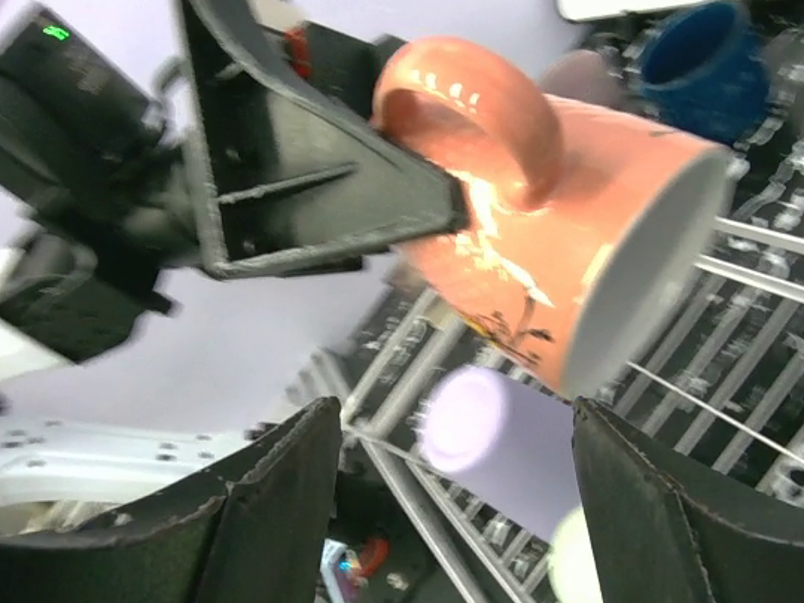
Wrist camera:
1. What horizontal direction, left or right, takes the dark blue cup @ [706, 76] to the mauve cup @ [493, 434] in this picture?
Left
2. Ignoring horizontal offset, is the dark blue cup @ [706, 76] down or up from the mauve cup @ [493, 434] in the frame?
Up
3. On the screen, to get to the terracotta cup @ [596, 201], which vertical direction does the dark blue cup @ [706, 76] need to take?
Down
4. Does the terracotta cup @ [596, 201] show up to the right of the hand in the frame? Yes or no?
Yes
